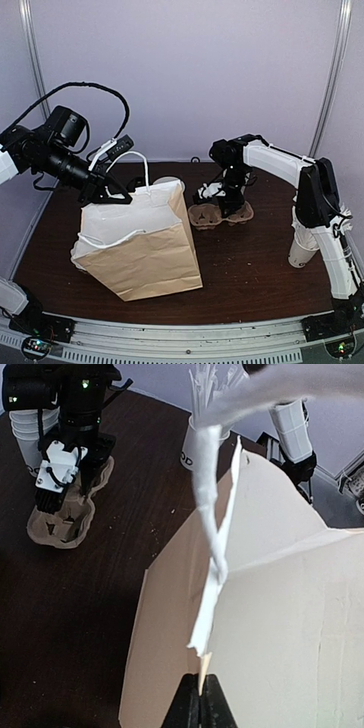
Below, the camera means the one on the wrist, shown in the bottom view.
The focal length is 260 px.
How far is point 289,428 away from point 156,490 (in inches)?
11.07

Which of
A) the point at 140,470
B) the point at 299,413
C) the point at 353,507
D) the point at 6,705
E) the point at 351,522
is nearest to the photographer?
the point at 6,705

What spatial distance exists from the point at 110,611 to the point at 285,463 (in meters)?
0.487

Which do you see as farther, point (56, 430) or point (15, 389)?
point (56, 430)

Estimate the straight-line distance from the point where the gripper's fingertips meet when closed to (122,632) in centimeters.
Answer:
29.6

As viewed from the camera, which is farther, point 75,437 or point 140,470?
point 140,470

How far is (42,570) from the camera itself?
36.7 centimetres

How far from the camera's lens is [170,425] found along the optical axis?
2.021ft

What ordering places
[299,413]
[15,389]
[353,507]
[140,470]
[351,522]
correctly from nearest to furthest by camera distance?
[15,389] → [299,413] → [140,470] → [351,522] → [353,507]

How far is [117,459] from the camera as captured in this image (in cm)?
51.3

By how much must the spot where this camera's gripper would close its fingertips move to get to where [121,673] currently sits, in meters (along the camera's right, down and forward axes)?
(-0.096, 0.128, 0.241)

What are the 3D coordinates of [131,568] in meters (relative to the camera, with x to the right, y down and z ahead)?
(-0.083, 0.036, 0.413)

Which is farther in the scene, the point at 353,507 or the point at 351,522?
the point at 353,507

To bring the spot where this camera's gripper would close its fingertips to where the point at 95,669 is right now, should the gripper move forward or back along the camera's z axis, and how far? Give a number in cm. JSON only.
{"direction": "forward", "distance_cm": 23.3}

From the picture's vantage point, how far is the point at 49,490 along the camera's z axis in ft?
0.914

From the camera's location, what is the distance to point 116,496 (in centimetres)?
46.9

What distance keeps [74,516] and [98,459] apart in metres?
0.130

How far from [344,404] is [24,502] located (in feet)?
2.714

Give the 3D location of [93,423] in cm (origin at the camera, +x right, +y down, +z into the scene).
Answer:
(-11.6, -15.8, 29.2)

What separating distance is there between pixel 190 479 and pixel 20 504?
350mm

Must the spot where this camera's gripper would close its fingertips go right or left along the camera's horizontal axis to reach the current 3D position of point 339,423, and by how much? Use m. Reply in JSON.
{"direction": "right", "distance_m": 0.457}

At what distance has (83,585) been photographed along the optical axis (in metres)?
0.376

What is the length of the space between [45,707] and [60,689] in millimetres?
39

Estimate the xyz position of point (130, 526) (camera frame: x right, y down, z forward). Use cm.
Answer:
(-9.3, -3.6, 44.9)

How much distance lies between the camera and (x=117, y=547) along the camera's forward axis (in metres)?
0.423

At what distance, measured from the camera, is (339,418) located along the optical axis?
58.7 centimetres

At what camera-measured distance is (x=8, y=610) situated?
322 millimetres
